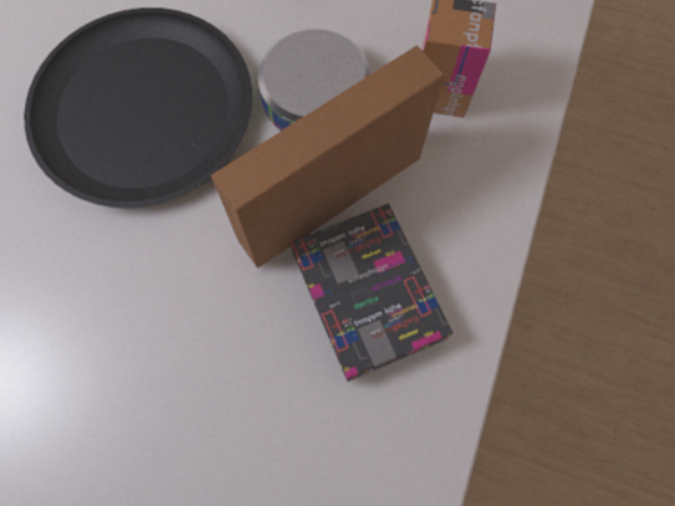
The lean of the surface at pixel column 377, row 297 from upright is 90 degrees.
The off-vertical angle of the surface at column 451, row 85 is 0 degrees.
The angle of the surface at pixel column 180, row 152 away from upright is 90 degrees.
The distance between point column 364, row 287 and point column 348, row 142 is 108 millimeters.
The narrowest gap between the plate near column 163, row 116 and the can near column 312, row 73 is 6 millimeters.
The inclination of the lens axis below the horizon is 72 degrees.
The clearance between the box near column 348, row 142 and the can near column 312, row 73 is 24 millimeters.
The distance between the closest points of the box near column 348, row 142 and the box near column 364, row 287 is 4 millimeters.
